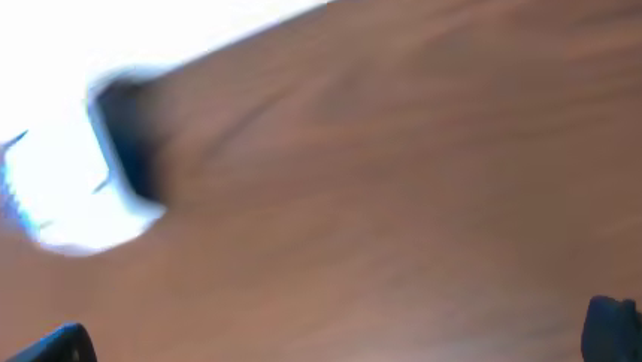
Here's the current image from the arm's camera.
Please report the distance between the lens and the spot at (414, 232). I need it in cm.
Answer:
Somewhere near 36.0 centimeters.
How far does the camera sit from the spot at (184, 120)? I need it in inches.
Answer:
18.4 inches or so.
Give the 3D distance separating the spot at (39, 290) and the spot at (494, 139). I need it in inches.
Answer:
approx 19.2 inches
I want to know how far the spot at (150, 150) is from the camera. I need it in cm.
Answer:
It's about 48.1 centimeters away.
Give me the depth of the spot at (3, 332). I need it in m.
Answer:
It's about 0.539 meters away.
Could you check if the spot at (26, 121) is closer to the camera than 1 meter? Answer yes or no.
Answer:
Yes.
